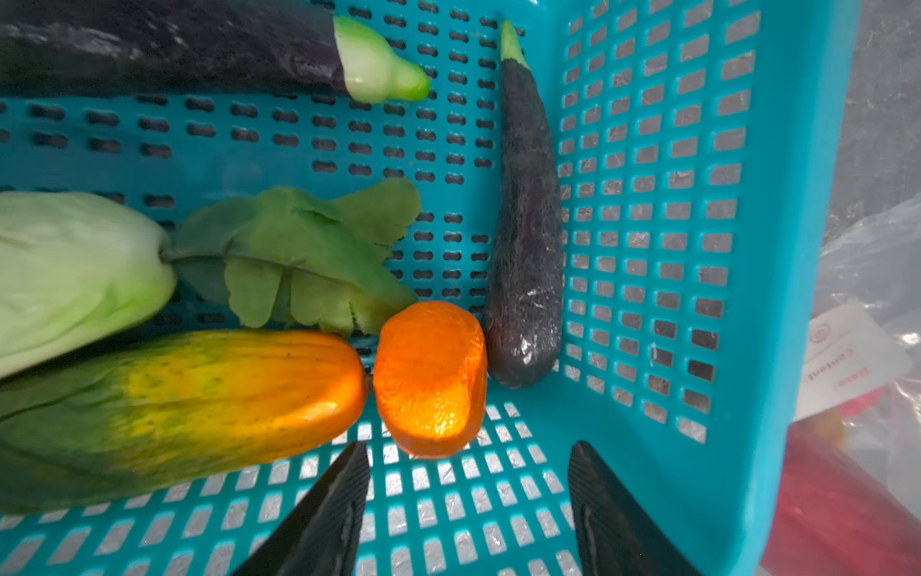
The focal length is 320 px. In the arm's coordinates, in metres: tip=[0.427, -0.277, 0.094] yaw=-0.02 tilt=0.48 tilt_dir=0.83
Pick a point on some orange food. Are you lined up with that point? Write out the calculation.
Orange food: at (429, 379)
Spot straight below the gripper: (443, 423)
Error right in the picture ≈ -0.004 m
Error up in the picture ≈ 0.015 m
Picture right, in the arm's axes = (cos(yaw), sin(yaw)) = (cos(-0.02), sin(-0.02)) = (1.000, -0.020)
Picture up, in the arm's axes = (-sin(yaw), cos(yaw)) = (0.020, 1.000)
Move = error right × picture right + error up × picture up = -0.004 × (1.000, -0.020) + 0.015 × (0.020, 1.000) = (-0.004, 0.015) m
Goal = tip + move = (0.427, -0.277) + (-0.004, 0.015) = (0.423, -0.262) m
Length of the move = √((-0.004)² + 0.015²) = 0.016 m
Lined up (within 0.02 m)? 0.016 < 0.02, so yes
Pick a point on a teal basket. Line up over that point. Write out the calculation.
Teal basket: at (647, 199)
Spot straight below the gripper: (443, 423)
Error right in the picture ≈ 0.084 m
Error up in the picture ≈ 0.076 m
Picture right, in the arm's axes = (cos(yaw), sin(yaw)) = (cos(-0.02), sin(-0.02)) = (1.000, -0.020)
Picture up, in the arm's axes = (-sin(yaw), cos(yaw)) = (0.020, 1.000)
Move = error right × picture right + error up × picture up = 0.084 × (1.000, -0.020) + 0.076 × (0.020, 1.000) = (0.086, 0.074) m
Goal = tip + move = (0.427, -0.277) + (0.086, 0.074) = (0.513, -0.203) m
Length of the move = √(0.086² + 0.074²) = 0.113 m
Lined up before moving (within 0.02 m)? 0.113 ≥ 0.02, so no
